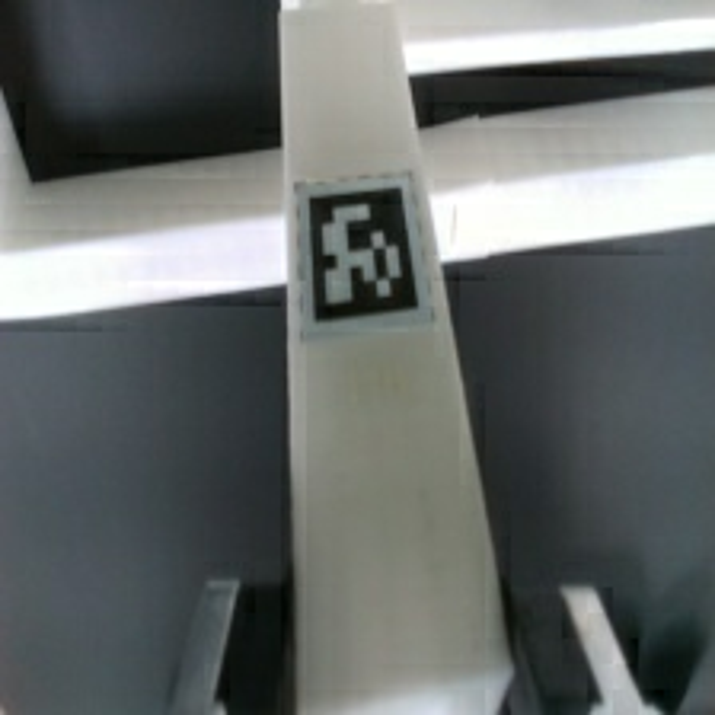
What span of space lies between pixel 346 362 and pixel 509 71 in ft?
0.532

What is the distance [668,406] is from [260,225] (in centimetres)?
25.9

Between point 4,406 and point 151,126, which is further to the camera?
point 4,406

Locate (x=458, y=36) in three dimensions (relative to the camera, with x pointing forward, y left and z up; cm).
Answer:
(18.9, -3.6, 6.6)

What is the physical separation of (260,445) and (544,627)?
24.7cm

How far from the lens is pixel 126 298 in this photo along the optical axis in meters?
0.218

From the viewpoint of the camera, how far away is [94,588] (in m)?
0.353

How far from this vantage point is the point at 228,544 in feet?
1.118

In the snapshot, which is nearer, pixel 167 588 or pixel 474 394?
pixel 474 394

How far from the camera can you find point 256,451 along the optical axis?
1.009 ft

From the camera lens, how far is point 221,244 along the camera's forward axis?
8.31 inches

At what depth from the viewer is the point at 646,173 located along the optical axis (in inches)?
8.30

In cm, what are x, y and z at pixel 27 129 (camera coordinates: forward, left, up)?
(21.9, 14.6, 5.4)

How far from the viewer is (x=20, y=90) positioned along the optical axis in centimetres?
21.3

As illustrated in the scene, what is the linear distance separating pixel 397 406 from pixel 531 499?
27.9 centimetres

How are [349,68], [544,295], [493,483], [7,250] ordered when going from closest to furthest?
[349,68] < [7,250] < [544,295] < [493,483]

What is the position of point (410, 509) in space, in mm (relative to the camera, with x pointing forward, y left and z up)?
(83, -8, -15)

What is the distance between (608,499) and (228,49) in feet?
0.955

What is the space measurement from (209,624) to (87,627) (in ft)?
1.158

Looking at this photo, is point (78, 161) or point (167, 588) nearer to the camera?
point (78, 161)

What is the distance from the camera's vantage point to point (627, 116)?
0.223 meters

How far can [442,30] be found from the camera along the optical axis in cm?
19.0

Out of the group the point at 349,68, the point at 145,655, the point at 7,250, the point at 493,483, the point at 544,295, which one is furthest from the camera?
the point at 145,655
